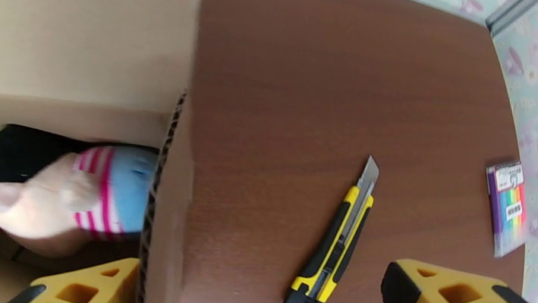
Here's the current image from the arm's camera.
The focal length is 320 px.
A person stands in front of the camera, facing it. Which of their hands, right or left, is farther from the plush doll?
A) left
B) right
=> A
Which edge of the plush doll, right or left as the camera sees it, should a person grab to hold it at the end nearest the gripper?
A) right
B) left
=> A
